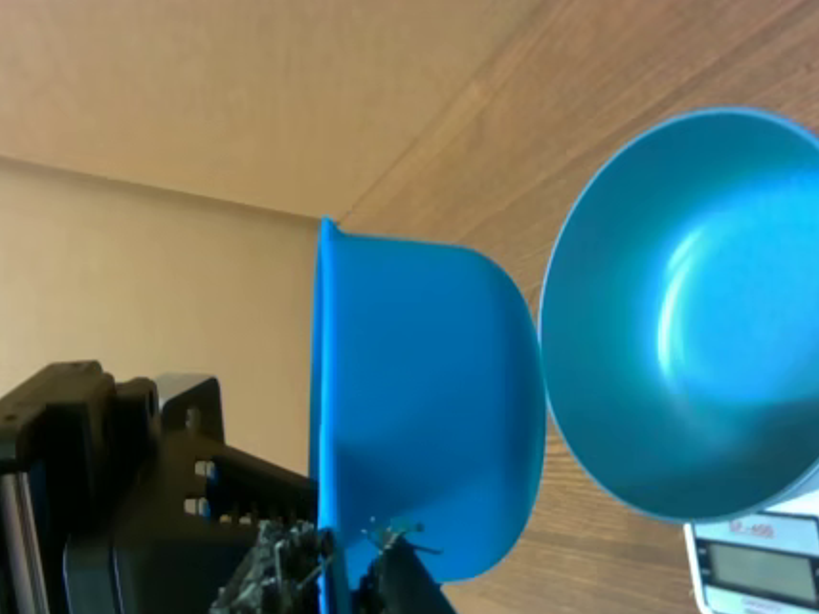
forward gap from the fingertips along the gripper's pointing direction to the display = 14.8 centimetres
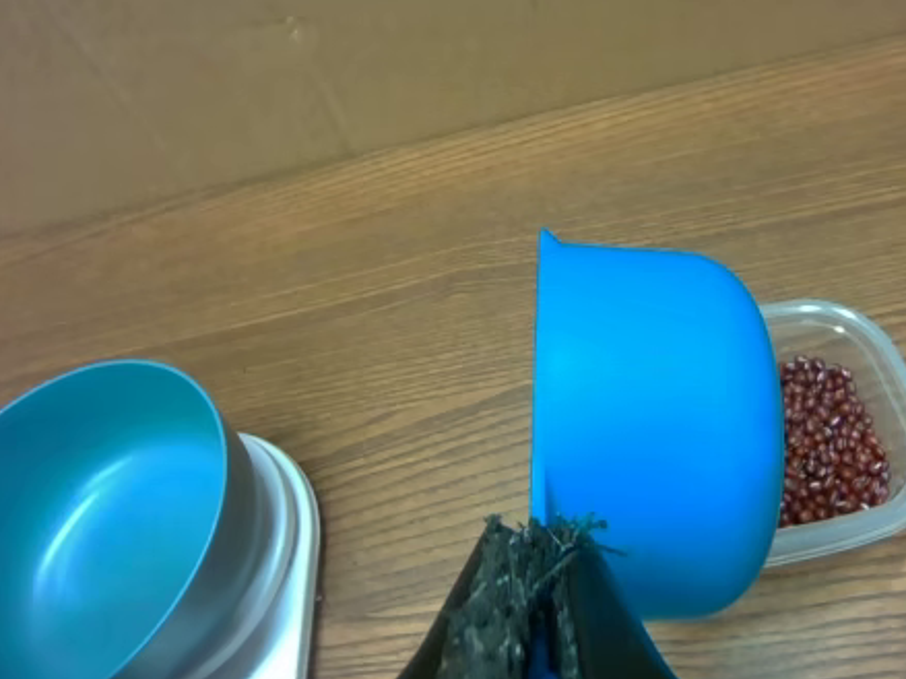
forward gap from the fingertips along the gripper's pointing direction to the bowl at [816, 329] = 22.7 centimetres
